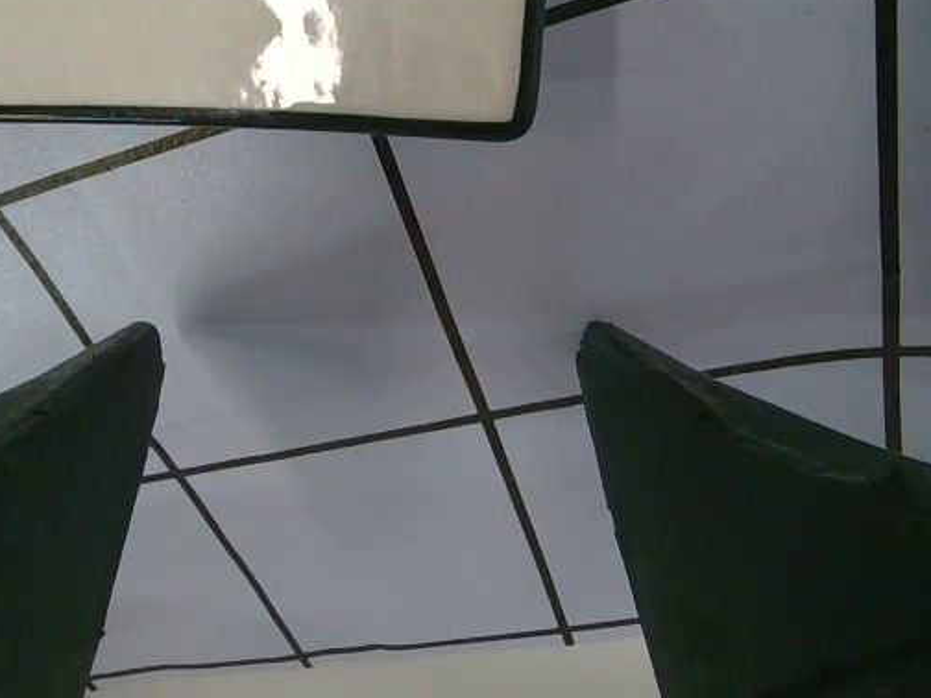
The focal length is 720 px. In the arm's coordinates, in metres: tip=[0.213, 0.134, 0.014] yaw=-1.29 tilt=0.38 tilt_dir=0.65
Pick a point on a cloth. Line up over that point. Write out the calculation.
Cloth: pixel (706, 181)
Spot straight below the gripper: (375, 311)
Error right in the image ≈ 0.062 m
Error up in the image ≈ 0.035 m
Image right, in the arm's axes = (cos(yaw), sin(yaw)) = (cos(-1.29), sin(-1.29)) = (0.277, -0.961)
Image up, in the arm's axes = (-sin(yaw), cos(yaw)) = (0.961, 0.277)
Move = error right * image right + error up * image up = 0.062 * (0.277, -0.961) + 0.035 * (0.961, 0.277) = (0.051, -0.050) m
New position = tip + move = (0.213, 0.134) + (0.051, -0.050) = (0.264, 0.084) m
Distance to move = sqrt(0.051^2 + (-0.050)^2) = 0.071 m
Lined up to begin with (within 0.02 m)? 0.071 >= 0.02, so no
